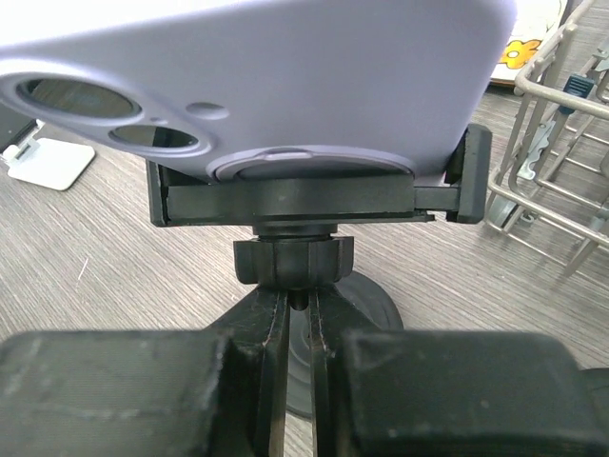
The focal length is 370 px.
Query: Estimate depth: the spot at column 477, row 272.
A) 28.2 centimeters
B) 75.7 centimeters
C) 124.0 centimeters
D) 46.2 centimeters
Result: A
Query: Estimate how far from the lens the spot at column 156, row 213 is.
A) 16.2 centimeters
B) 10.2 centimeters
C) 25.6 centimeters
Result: B
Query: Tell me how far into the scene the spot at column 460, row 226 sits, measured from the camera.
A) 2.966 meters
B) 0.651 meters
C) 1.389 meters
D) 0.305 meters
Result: D
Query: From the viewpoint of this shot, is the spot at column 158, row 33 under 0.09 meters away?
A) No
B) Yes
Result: B
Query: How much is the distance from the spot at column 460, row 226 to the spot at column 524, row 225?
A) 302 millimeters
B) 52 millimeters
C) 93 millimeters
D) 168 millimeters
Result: B
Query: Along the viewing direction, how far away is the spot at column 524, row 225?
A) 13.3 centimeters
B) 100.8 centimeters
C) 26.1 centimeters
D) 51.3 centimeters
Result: C
